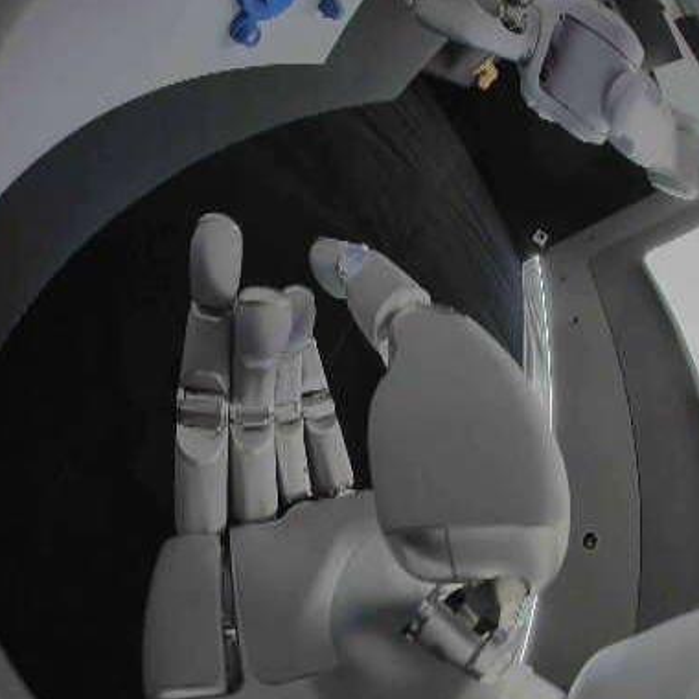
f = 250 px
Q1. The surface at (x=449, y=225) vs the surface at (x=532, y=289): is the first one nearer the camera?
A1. Yes

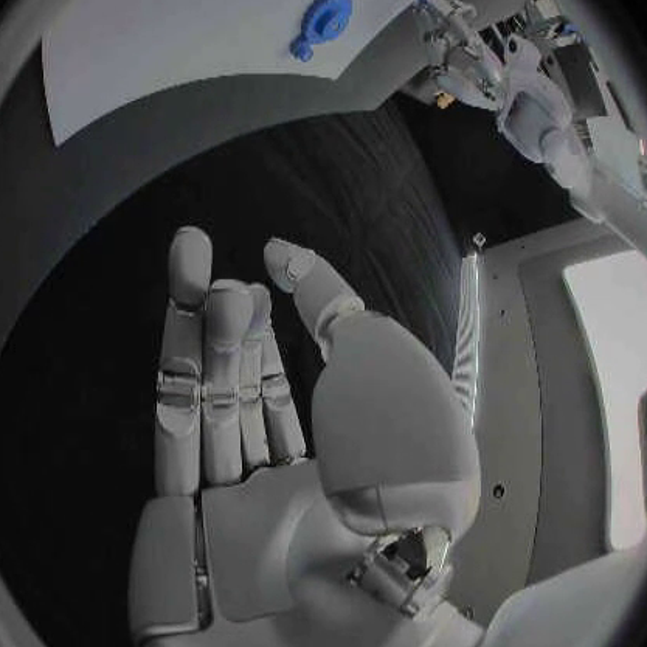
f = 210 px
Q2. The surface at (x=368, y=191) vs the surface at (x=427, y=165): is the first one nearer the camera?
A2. Yes

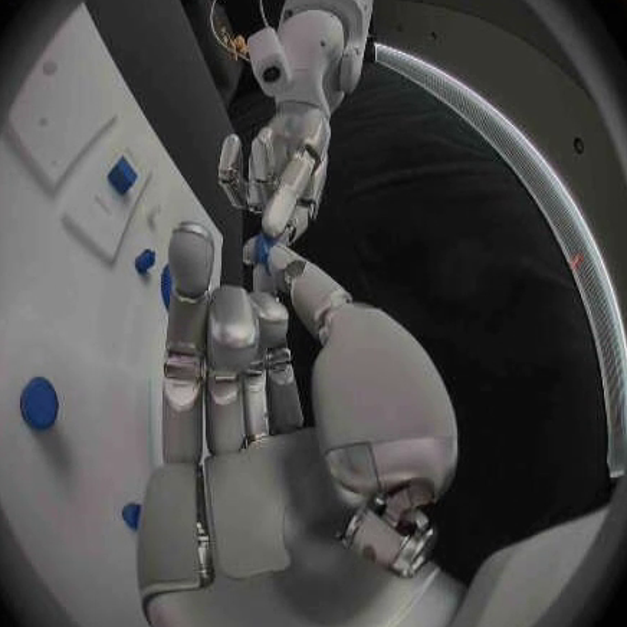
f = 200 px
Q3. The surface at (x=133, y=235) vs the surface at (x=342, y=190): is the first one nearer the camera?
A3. Yes

